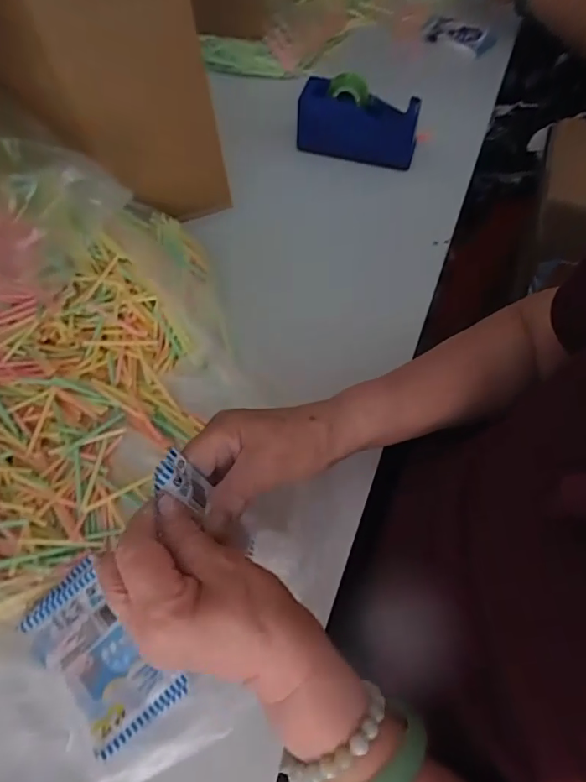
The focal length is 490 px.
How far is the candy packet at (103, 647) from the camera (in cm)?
33.8
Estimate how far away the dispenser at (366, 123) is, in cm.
62.0
